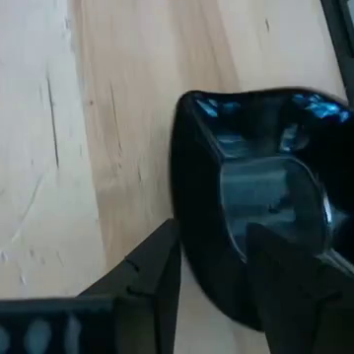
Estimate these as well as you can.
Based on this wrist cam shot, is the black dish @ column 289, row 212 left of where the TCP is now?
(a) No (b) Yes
a
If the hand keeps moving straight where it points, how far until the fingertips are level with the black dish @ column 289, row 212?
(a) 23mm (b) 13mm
a
